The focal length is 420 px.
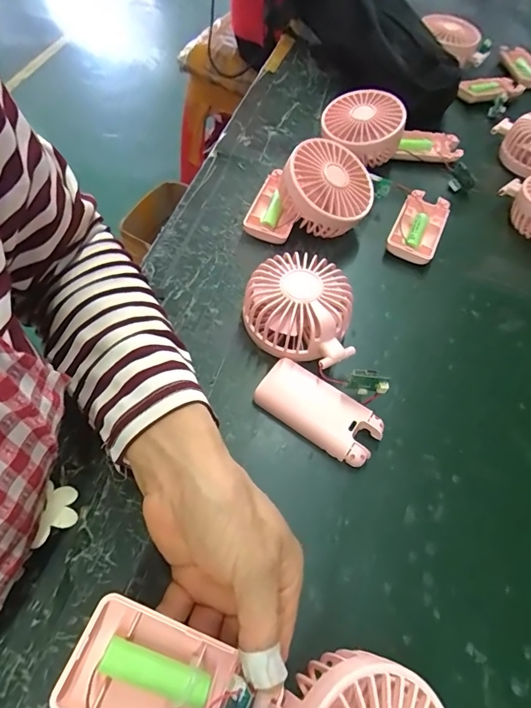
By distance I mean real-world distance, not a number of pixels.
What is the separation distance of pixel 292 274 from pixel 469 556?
9.26 inches

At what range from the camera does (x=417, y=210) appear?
17.16 inches

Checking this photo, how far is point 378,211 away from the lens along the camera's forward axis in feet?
1.44

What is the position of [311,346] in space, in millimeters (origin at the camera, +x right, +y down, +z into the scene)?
(35, -6, 328)

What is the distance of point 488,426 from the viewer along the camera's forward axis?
0.33m

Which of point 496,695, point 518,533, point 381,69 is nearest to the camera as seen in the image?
point 496,695

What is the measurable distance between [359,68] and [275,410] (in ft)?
1.59

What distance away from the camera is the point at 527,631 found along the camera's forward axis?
259 mm

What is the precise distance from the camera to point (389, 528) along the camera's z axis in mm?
284

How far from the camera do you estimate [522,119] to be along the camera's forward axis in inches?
19.86

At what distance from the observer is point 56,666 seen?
0.24m

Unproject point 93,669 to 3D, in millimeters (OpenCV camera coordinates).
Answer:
(-74, 136, 182)

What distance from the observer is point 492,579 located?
27.2cm

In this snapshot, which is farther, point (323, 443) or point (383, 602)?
point (323, 443)

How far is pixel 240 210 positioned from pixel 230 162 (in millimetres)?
83

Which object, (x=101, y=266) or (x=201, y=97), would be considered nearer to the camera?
(x=101, y=266)

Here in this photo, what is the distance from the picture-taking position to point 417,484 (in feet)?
0.99

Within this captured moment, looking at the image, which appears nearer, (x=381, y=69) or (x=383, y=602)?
(x=383, y=602)

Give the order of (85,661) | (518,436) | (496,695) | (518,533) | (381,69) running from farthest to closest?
(381,69)
(518,436)
(518,533)
(496,695)
(85,661)

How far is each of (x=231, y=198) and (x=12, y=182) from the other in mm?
256

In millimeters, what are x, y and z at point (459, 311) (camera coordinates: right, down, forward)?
(173, -38, 376)

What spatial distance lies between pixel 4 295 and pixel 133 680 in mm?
177

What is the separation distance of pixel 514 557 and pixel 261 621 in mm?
191
